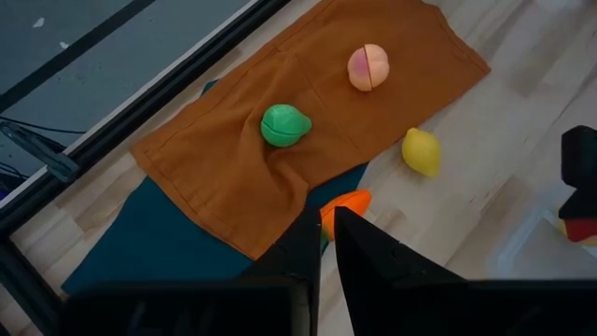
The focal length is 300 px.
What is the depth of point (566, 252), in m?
0.361
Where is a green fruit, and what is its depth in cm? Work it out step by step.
Pixel: (284, 122)
Opposite edges: (267, 109), (298, 140)
Size in pixels = sqrt((298 - 267)^2 + (140 - 109)^2) = 44 px
Actual size ≈ 4.9 cm
Depth = focal length * actual size / size in pixels = 300 * 4.9 / 44 = 33.4 cm
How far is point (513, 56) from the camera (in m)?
0.431
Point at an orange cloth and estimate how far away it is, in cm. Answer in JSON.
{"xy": [235, 181], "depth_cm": 34.1}
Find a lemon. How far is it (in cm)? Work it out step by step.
Pixel: (422, 144)
Opposite edges: (402, 146), (440, 158)
Size in pixels = sqrt((440 - 402)^2 + (158 - 146)^2) = 40 px
Actual size ≈ 4.4 cm
Depth = focal length * actual size / size in pixels = 300 * 4.4 / 40 = 33.0 cm
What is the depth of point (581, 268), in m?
0.356
